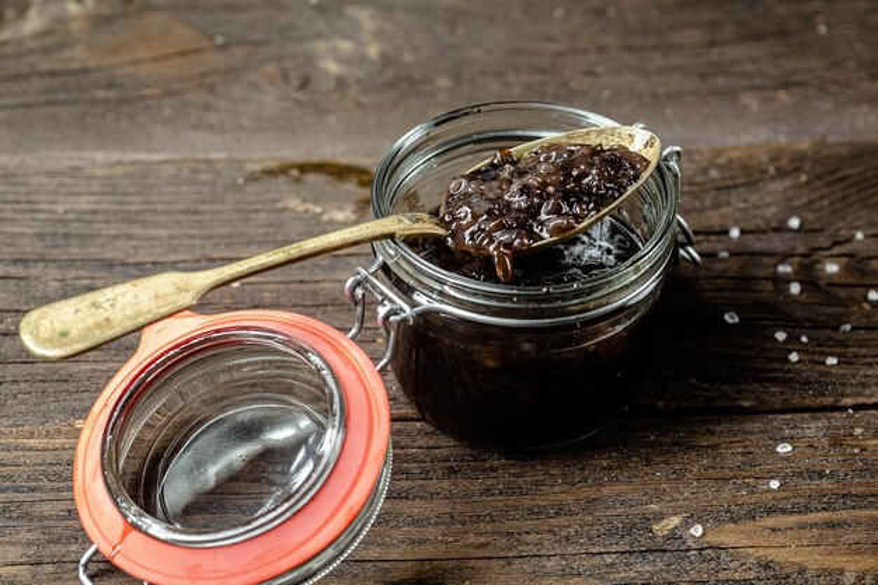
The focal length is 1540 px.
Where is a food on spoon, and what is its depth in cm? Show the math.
Pixel: (535, 198)
Opposite edges: (450, 229), (647, 159)
Size in the image = sqrt((647 - 450)^2 + (229 - 159)^2) = 209 px
True size: about 6.2 cm
Distance from the camera = focal length * true size / size in the image = 1540 * 6.2 / 209 = 45.7 cm
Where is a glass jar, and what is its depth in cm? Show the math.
Pixel: (512, 327)
Opposite edges: (464, 108), (551, 445)
Size in the image = sqrt((551 - 464)^2 + (445 - 108)^2) = 348 px
True size: about 10.4 cm
Distance from the camera = focal length * true size / size in the image = 1540 * 10.4 / 348 = 46.0 cm
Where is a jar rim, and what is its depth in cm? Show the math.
Pixel: (498, 289)
Opposite edges: (372, 185), (669, 230)
Size in the image = sqrt((669 - 372)^2 + (230 - 185)^2) = 300 px
True size: about 8.7 cm
Distance from the camera = focal length * true size / size in the image = 1540 * 8.7 / 300 = 44.7 cm
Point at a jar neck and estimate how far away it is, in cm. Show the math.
Pixel: (470, 148)
Opposite edges: (377, 178), (669, 260)
Size in the image = sqrt((669 - 377)^2 + (260 - 178)^2) = 303 px
True size: about 9.3 cm
Distance from the camera = focal length * true size / size in the image = 1540 * 9.3 / 303 = 47.3 cm
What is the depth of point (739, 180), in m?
0.58
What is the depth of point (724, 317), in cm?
52.6
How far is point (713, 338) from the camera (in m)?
0.52
